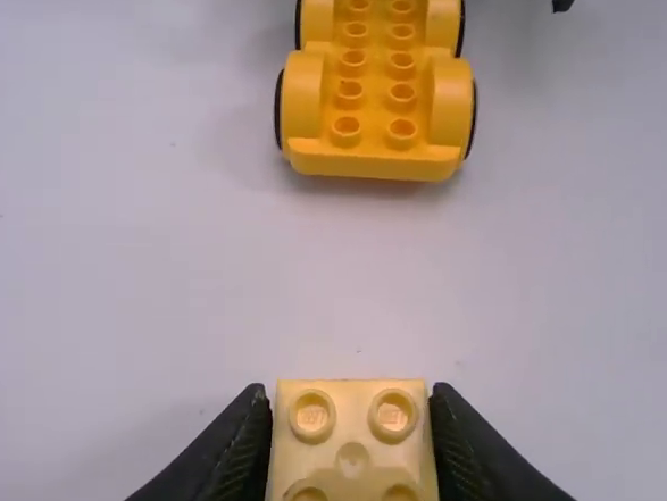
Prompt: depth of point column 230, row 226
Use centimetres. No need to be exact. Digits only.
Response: 14

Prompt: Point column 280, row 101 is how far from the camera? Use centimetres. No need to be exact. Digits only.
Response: 13

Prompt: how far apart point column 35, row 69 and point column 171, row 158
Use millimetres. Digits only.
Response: 80

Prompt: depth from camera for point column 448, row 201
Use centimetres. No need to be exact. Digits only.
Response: 14

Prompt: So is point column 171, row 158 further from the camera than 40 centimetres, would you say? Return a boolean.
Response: false

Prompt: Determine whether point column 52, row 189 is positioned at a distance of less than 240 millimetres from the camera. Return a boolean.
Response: true

